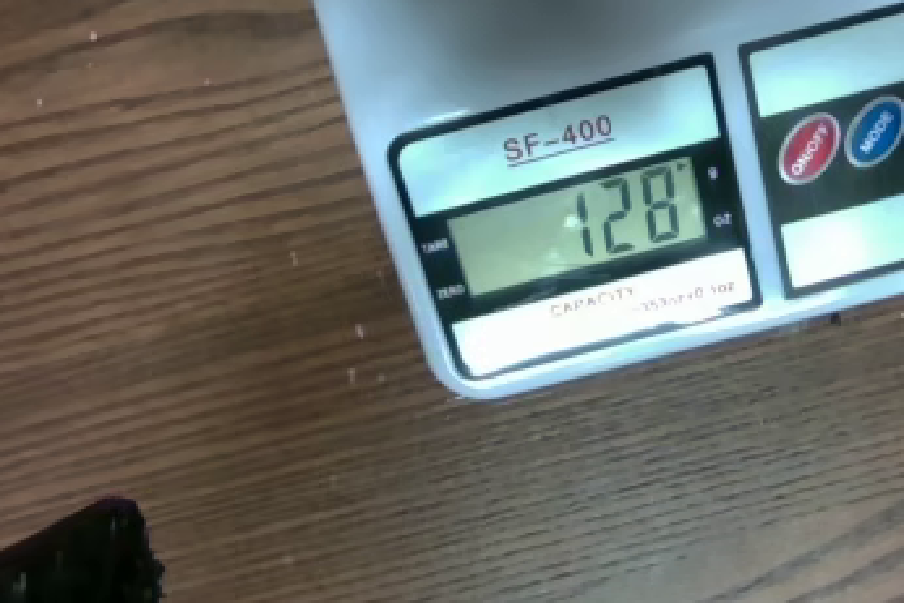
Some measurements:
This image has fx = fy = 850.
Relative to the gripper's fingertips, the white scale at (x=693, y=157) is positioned 26 millimeters to the right, 12 millimeters up and 96 millimeters forward.
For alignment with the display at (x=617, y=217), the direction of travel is right.
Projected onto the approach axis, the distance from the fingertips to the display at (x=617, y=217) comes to 94 millimeters.
